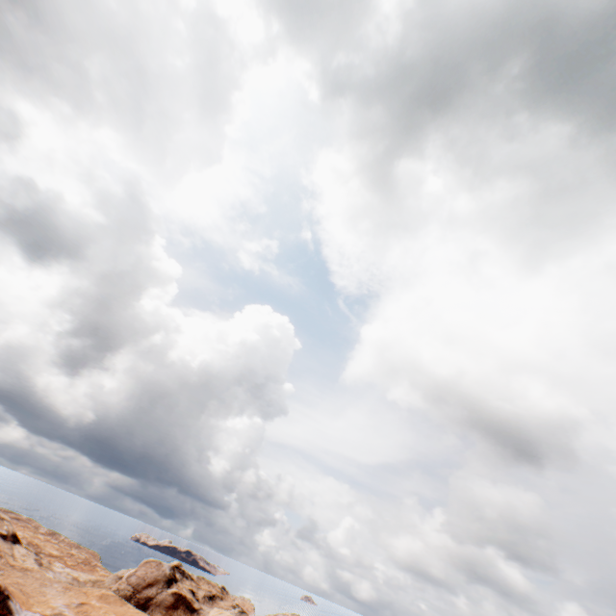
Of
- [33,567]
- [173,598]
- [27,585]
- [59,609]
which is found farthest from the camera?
[173,598]

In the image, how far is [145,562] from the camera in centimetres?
4109

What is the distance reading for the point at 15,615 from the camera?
1838cm

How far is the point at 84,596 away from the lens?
25.1m

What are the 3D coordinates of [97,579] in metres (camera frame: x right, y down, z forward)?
(-26.80, 34.65, 39.25)

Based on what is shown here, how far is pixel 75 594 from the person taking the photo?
2506cm

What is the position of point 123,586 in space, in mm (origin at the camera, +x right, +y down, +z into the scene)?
(-22872, 34576, 38219)

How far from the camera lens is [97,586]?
3812 cm

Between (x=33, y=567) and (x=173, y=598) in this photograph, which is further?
(x=173, y=598)

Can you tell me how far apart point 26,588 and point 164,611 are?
19021mm

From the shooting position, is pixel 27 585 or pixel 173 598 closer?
pixel 27 585

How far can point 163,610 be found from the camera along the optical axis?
35625 millimetres

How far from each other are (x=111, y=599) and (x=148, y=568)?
16290 mm

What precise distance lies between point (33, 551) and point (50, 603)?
457 inches

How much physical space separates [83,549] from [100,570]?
5827 mm

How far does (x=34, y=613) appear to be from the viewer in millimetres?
19188

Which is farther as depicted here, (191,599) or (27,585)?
(191,599)

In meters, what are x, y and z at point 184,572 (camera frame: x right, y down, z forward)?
(-18.33, 39.16, 45.66)

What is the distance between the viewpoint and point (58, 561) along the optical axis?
41312 millimetres

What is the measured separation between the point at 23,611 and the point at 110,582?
27213 mm

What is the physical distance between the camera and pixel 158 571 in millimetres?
39719

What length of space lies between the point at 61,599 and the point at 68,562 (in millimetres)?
27123

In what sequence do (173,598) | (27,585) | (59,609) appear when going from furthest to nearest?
(173,598) → (27,585) → (59,609)
